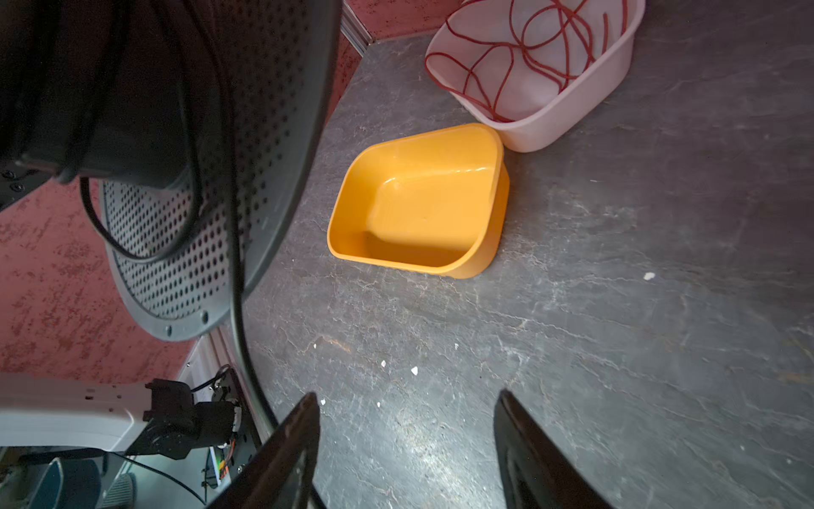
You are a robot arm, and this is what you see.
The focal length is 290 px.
the yellow tub @ (419,209) horizontal offset from tool tip ... right 3.0 cm
TCP to the yellow tub @ (419,209) along tool axis ... 32.6 cm
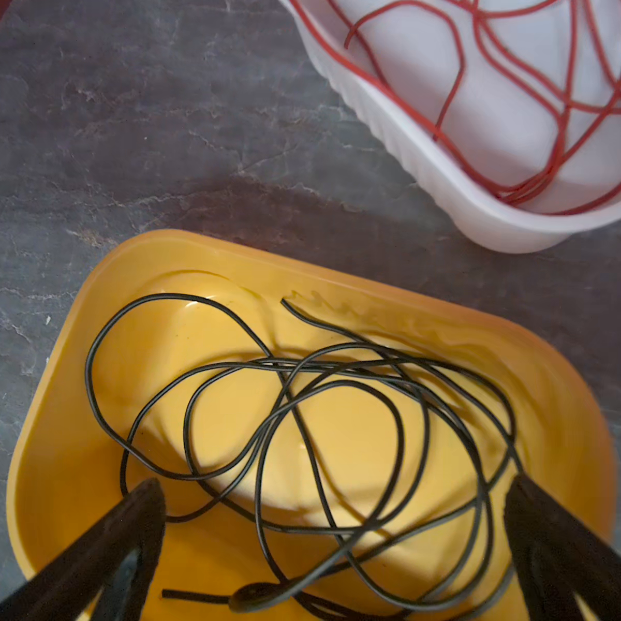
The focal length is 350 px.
the yellow tray @ (167,337) horizontal offset from tool tip ... left 10.6 cm
TCP to the yellow tray @ (167,337) along tool axis ... 13.9 cm
